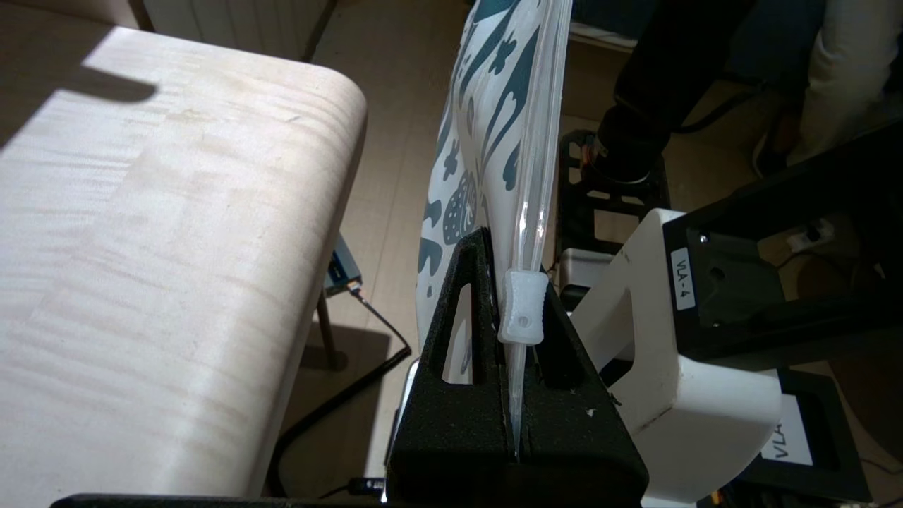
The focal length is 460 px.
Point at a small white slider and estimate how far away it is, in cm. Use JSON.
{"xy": [523, 318], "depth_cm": 9.1}
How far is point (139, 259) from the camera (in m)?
0.274
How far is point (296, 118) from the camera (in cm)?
35.5
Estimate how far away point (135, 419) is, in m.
0.229
